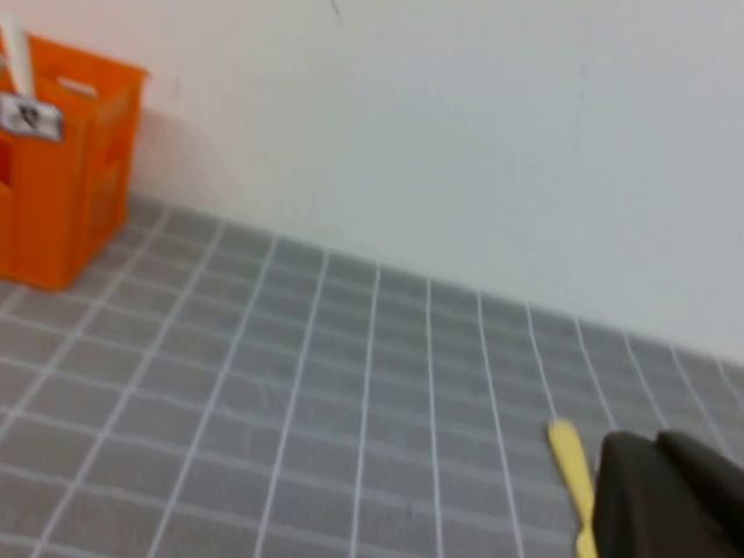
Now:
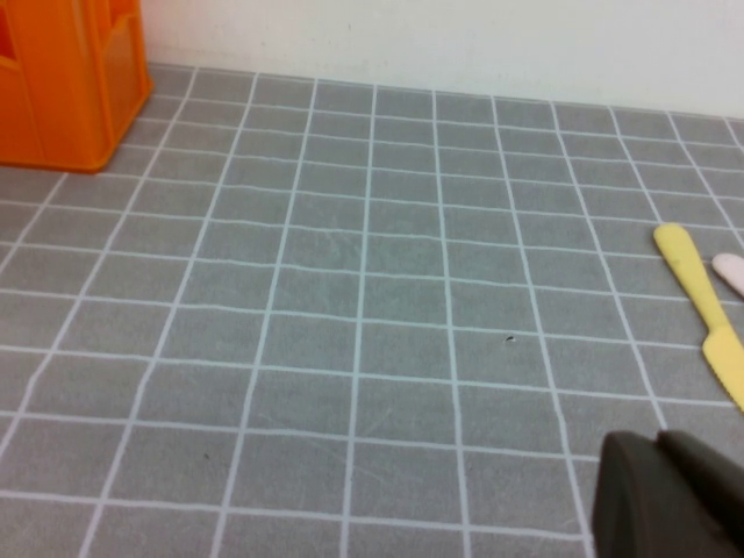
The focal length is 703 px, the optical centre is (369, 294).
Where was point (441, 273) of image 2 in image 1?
[357, 439]
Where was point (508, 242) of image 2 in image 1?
[422, 420]
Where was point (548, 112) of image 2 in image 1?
[474, 301]
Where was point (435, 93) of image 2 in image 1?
[379, 266]
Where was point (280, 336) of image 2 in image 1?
[198, 479]
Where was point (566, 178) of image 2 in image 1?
[481, 367]
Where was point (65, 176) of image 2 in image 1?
[26, 290]
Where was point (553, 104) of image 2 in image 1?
[480, 294]
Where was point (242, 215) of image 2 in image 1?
[185, 354]
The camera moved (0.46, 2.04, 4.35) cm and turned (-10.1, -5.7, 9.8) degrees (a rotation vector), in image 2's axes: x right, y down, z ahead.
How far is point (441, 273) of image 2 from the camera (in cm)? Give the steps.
Match in image 1: (357, 439)
Lens distortion: small
Corrected for the turn = (357, 439) rotated by (10.1, 5.7, -9.8) degrees = (440, 308)
Shift in y = 308 - 273 = 35 px
Pixels from centre = 308 - 294 = 14 px
Depth = (focal length * move down - pixels from centre * move ahead) / shift = (703 * 2.04 - 14 * 4.35) / 35 = (1434.12 - 60.9) / 35 = 1373.22 / 35 = 39.2 cm
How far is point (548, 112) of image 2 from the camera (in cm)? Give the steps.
Match in image 1: (474, 301)
Lens distortion: small
Corrected for the turn = (474, 301) rotated by (10.1, 5.7, -9.8) degrees = (538, 150)
Shift in y = 150 - 112 = 38 px
Pixels from centre = 150 - 294 = -144 px
Depth = (focal length * move down - pixels from centre * move ahead) / shift = (703 * 2.04 - (-144) * 4.35) / 38 = (1434.12 - (-626.4)) / 38 = 2060.52 / 38 = 54.2 cm
